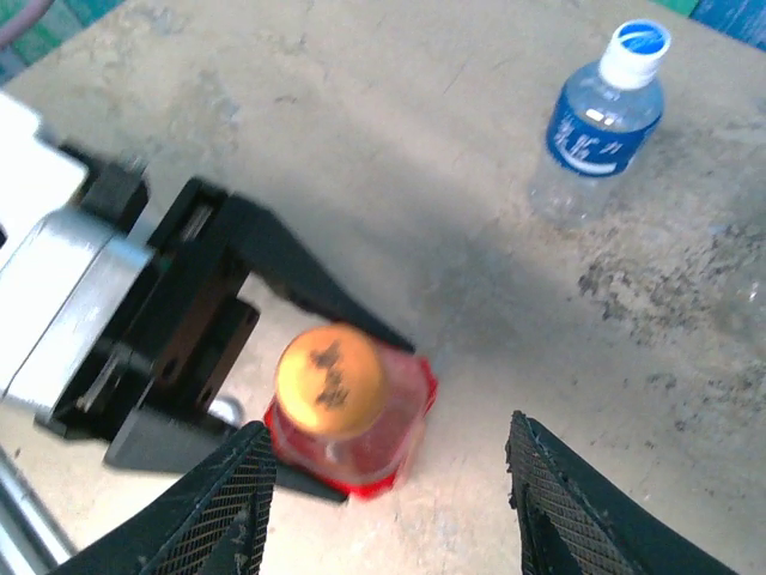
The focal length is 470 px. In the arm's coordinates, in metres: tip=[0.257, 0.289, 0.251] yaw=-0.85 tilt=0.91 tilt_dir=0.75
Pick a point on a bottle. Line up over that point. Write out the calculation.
Bottle: at (607, 110)
Where the gripper would land: (399, 465)
Error right in the image ≈ 0.127 m
Error up in the image ≈ 0.201 m
Image right, in the arm's axes = (cos(yaw), sin(yaw)) = (cos(-0.85), sin(-0.85)) = (0.660, -0.751)
Image up, in the arm's axes = (-sin(yaw), cos(yaw)) = (0.751, 0.660)
Move = error right × image right + error up × image up = 0.127 × (0.660, -0.751) + 0.201 × (0.751, 0.660) = (0.235, 0.037) m
New position = tip + move = (0.257, 0.289) + (0.235, 0.037) = (0.492, 0.326) m
Distance to move = √(0.235² + 0.037²) = 0.238 m
Lined up already (within 0.02 m)? 0.238 ≥ 0.02, so no
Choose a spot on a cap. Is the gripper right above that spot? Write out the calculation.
Cap: at (628, 65)
Where the gripper would land: (399, 465)
Error right in the image ≈ 0.129 m
Error up in the image ≈ 0.205 m
Image right, in the arm's axes = (cos(yaw), sin(yaw)) = (cos(-0.85), sin(-0.85)) = (0.660, -0.751)
Image up, in the arm's axes = (-sin(yaw), cos(yaw)) = (0.751, 0.660)
Move = error right × image right + error up × image up = 0.129 × (0.660, -0.751) + 0.205 × (0.751, 0.660) = (0.239, 0.038) m
New position = tip + move = (0.257, 0.289) + (0.239, 0.038) = (0.496, 0.327) m
Distance to move = √(0.239² + 0.038²) = 0.242 m
Lined up (within 0.02 m)? 0.242 ≥ 0.02, so no
